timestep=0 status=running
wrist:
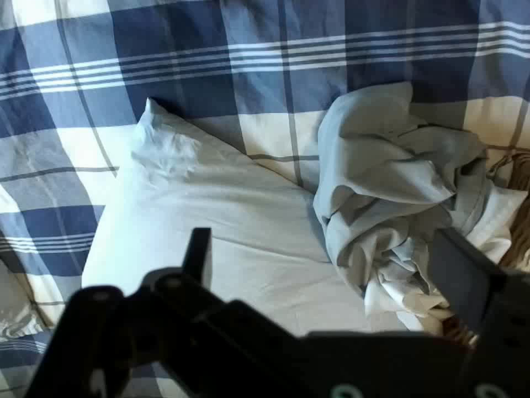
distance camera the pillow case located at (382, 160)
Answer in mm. 513
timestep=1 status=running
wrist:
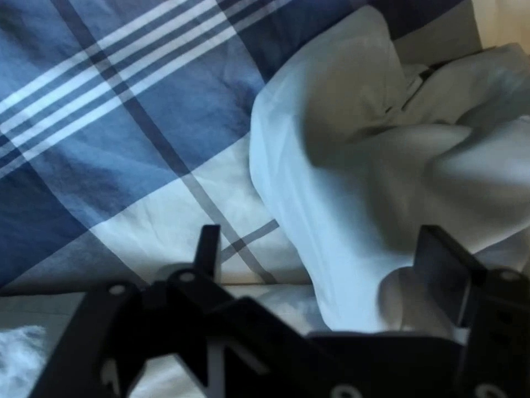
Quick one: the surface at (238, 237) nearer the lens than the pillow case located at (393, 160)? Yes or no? No.
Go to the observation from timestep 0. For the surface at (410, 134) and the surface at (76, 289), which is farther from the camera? surface at (76, 289)
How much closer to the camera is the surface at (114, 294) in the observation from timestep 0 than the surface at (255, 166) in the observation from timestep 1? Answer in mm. 166
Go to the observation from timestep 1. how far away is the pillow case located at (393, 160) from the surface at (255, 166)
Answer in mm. 92
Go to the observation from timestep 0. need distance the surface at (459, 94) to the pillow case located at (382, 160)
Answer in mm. 144
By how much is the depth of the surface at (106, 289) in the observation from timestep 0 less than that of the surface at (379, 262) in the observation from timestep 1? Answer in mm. 80
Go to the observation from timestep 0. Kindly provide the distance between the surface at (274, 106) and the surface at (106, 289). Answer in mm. 502
